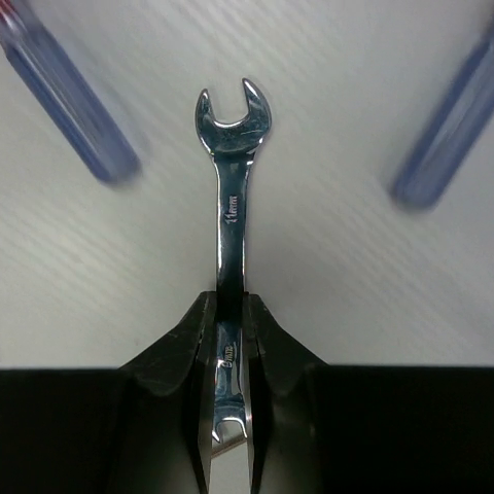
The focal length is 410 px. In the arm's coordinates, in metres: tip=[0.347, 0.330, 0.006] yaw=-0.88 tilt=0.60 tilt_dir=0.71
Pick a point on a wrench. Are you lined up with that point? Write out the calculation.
Wrench: pixel (231, 144)
Spot straight below the gripper: (229, 302)
Error right in the image: about 0.001 m
Error up in the image: about 0.056 m
Image right, in the arm's axes = (cos(yaw), sin(yaw)) = (cos(-0.88), sin(-0.88)) = (0.637, -0.771)
Image up, in the arm's axes = (-sin(yaw), cos(yaw)) = (0.771, 0.637)
Move = error right * image right + error up * image up = 0.001 * (0.637, -0.771) + 0.056 * (0.771, 0.637) = (0.044, 0.035) m
New position = tip + move = (0.347, 0.330) + (0.044, 0.035) = (0.391, 0.365) m
Distance to move = sqrt(0.044^2 + 0.035^2) = 0.056 m
Lined up (within 0.02 m)? 0.056 >= 0.02, so no
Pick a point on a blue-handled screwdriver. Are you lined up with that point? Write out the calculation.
Blue-handled screwdriver: pixel (34, 54)
Spot straight below the gripper: (229, 302)
Error right in the image: about -0.057 m
Error up in the image: about 0.083 m
Image right, in the arm's axes = (cos(yaw), sin(yaw)) = (cos(-0.88), sin(-0.88)) = (0.637, -0.771)
Image up, in the arm's axes = (-sin(yaw), cos(yaw)) = (0.771, 0.637)
Move = error right * image right + error up * image up = -0.057 * (0.637, -0.771) + 0.083 * (0.771, 0.637) = (0.028, 0.097) m
New position = tip + move = (0.347, 0.330) + (0.028, 0.097) = (0.375, 0.427) m
Distance to move = sqrt(0.028^2 + 0.097^2) = 0.101 m
Lined up (within 0.02 m)? 0.101 >= 0.02, so no
